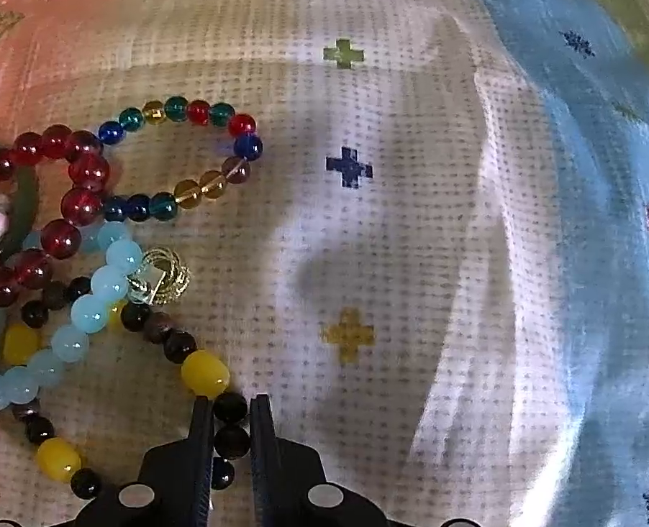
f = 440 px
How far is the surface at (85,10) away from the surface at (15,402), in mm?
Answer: Approximately 196 millimeters.
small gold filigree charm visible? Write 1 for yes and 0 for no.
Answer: 1
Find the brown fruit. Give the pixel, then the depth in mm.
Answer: Not in view.
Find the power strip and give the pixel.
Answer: Power strip not found.
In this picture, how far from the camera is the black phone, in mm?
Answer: Not visible.
